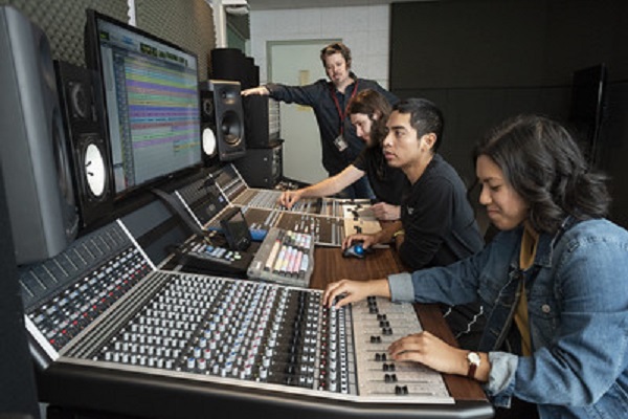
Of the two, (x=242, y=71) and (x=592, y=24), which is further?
(x=592, y=24)

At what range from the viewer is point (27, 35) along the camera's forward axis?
22.8 inches

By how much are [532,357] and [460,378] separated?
0.15 m

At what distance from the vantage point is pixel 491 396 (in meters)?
0.85

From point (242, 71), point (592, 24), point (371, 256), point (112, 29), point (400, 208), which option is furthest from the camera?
point (592, 24)

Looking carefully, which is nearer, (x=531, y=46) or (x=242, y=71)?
(x=242, y=71)

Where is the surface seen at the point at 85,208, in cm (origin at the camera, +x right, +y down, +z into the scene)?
(-42, 0, 82)

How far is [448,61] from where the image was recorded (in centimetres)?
480

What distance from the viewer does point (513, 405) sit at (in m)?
1.06

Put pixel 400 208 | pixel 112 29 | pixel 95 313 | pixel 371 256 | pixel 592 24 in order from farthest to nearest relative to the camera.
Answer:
pixel 592 24
pixel 400 208
pixel 371 256
pixel 112 29
pixel 95 313

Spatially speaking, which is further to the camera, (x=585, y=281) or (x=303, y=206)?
(x=303, y=206)

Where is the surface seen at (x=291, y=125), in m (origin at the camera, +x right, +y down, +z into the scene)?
(-0.26, -0.99, 5.25)

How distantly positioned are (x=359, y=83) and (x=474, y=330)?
1.95m

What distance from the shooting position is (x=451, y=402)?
2.27 ft

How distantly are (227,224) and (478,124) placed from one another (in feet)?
13.9

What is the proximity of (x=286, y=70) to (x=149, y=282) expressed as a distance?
14.8ft

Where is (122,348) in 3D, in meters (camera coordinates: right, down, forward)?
(-0.32, 0.24, 0.76)

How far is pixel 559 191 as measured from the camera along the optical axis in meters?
0.87

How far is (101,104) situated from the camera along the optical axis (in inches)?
35.9

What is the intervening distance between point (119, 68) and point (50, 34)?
0.29m

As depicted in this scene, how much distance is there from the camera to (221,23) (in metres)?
2.82

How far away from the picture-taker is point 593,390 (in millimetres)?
756

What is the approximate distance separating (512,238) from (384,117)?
1207mm
